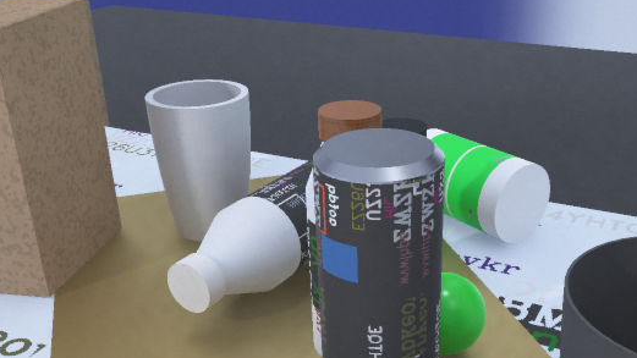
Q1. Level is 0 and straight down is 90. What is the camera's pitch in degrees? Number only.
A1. 23

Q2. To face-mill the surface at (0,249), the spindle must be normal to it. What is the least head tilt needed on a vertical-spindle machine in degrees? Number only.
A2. 90

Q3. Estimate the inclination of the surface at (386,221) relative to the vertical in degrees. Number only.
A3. 0

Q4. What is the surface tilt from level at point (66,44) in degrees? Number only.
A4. 90

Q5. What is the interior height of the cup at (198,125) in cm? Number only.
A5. 8.9

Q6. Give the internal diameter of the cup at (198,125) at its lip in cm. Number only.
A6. 5.7

